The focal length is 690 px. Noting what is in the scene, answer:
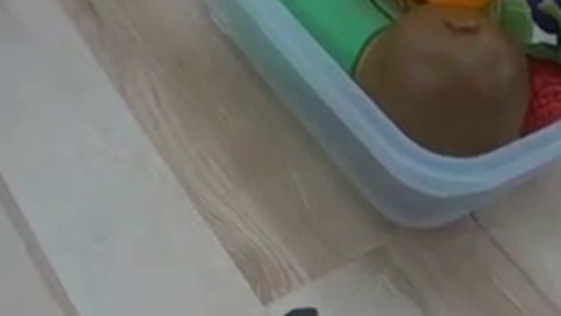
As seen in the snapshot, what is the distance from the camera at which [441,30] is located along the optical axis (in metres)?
0.19

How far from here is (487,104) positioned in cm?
18.2

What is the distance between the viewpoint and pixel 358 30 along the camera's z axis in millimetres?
214

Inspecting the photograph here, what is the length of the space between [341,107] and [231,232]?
0.186ft

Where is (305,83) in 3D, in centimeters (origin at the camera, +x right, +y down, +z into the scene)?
(0.8, -2.2, 20.8)

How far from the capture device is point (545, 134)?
0.604ft

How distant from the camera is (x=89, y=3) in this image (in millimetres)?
283

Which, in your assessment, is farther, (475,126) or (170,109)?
(170,109)

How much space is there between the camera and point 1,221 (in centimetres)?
21.6

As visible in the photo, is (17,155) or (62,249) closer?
(62,249)

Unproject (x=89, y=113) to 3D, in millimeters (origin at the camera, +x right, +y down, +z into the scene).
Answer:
(-61, -14, 246)

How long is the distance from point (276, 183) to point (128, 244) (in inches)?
1.99

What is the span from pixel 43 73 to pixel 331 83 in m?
0.11

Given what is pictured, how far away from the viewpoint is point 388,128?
0.18 meters

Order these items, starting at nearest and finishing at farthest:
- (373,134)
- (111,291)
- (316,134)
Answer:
(373,134) → (111,291) → (316,134)

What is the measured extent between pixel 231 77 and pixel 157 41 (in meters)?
0.03

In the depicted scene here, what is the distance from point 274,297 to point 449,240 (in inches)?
2.44

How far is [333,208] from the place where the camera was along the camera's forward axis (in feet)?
0.75

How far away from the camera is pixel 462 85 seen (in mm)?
181

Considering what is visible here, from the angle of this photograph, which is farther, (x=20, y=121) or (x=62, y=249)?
(x=20, y=121)

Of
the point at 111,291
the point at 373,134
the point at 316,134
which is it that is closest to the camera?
the point at 373,134

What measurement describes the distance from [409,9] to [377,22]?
11 mm

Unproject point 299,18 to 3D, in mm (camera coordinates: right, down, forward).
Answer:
(7, -44, 225)
